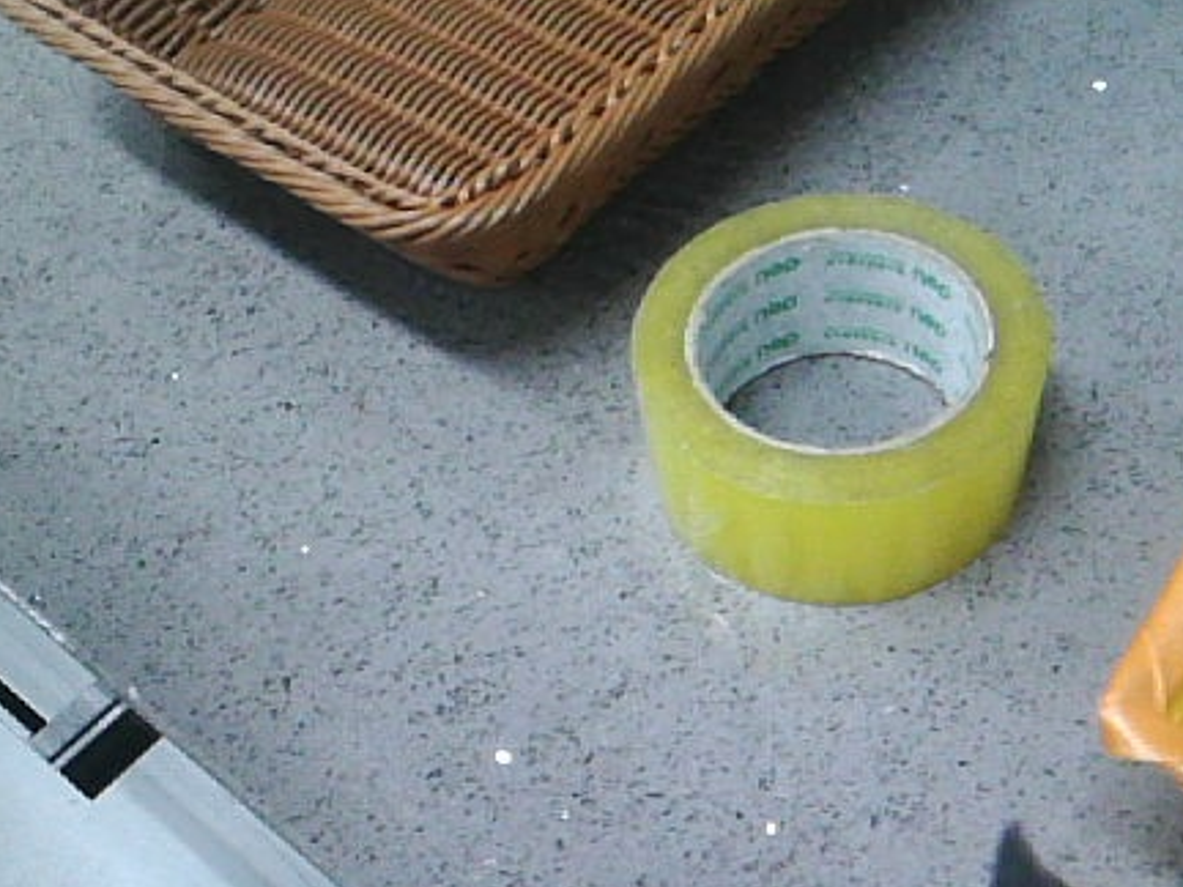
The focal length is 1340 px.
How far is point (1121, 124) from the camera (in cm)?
46.6
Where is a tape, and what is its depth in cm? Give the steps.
Pixel: (896, 283)
Endpoints: (842, 195), (842, 600)
Size in pixels = 600 - 195 = 405 px
Physical size ≈ 11.8 cm
Depth = focal length · physical size / size in pixels = 1340 · 11.8 / 405 = 39.0 cm
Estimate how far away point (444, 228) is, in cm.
37.1
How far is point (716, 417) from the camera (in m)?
0.350
